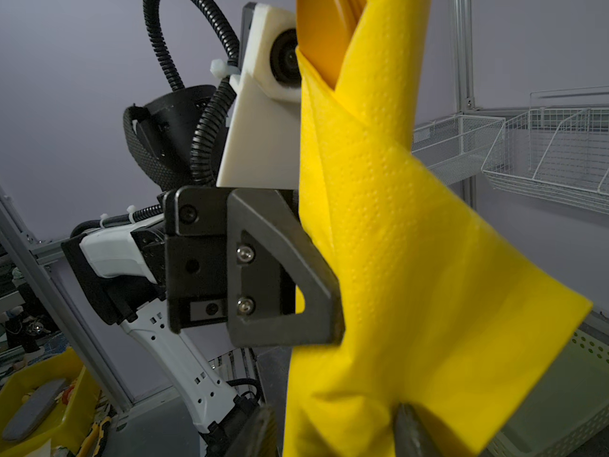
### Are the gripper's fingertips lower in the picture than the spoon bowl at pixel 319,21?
yes

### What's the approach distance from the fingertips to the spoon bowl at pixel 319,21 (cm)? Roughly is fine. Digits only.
5

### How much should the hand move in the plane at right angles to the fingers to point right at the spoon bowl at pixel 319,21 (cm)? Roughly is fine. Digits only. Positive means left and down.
[0, -10]

